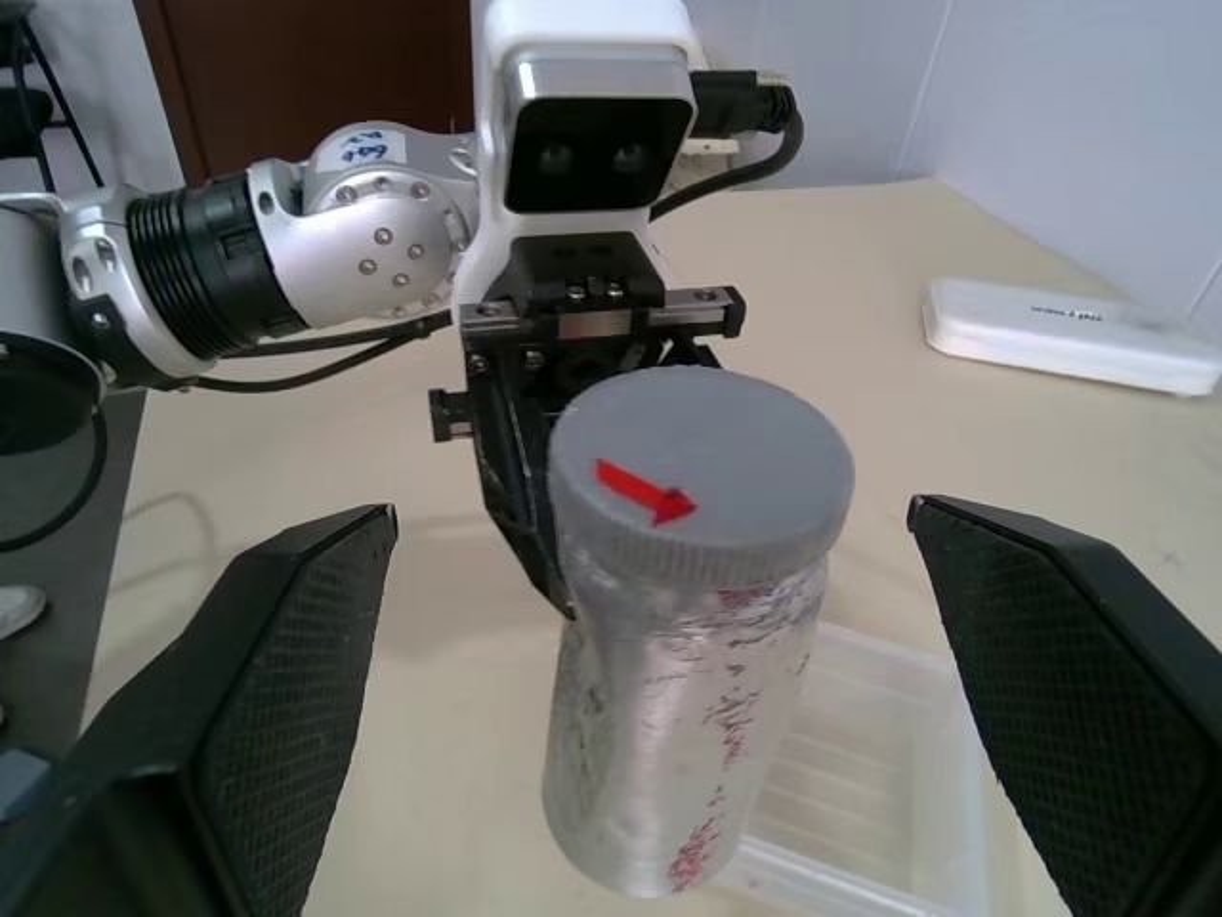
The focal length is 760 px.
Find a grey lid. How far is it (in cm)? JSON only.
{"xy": [760, 463], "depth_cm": 11.9}
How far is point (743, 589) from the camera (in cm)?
11.1
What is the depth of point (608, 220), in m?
0.197
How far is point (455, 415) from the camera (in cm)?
21.8
